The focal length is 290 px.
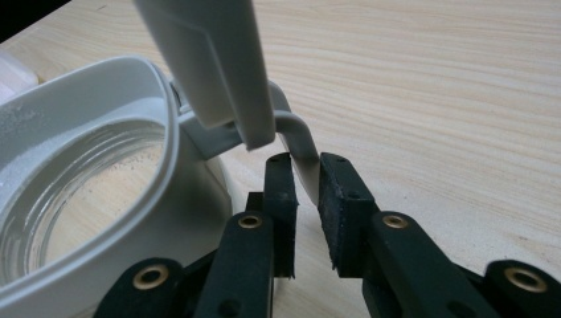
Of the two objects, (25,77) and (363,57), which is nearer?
(363,57)

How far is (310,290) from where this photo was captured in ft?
0.45

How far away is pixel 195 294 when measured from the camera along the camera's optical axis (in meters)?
0.06

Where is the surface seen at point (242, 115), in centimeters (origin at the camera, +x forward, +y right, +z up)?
(7.2, -0.9, 1.1)

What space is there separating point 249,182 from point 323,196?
0.303ft

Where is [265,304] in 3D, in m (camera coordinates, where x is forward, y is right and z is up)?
(0.048, -0.002, -0.024)

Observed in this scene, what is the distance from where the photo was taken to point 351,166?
9.3 centimetres

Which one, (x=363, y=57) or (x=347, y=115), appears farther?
(x=363, y=57)

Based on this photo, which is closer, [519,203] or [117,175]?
[519,203]

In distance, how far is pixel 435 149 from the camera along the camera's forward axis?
16.8cm

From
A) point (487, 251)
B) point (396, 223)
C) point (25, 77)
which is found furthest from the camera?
point (25, 77)

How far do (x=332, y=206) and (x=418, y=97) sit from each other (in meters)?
0.15

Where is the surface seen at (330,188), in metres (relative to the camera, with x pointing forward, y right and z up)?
(0.087, 0.015, -0.009)

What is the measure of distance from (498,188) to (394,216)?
0.366 ft

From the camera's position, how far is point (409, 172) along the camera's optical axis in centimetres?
16.3

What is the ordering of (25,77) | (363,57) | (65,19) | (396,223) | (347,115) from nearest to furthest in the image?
(396,223) → (347,115) → (363,57) → (25,77) → (65,19)

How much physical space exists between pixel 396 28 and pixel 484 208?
0.560ft

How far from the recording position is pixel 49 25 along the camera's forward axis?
439 mm

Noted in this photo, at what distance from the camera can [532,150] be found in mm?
155

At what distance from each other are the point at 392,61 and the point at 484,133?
0.285ft

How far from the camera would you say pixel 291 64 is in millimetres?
246

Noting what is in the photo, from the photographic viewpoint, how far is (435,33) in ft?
0.75

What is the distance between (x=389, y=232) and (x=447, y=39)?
219 millimetres
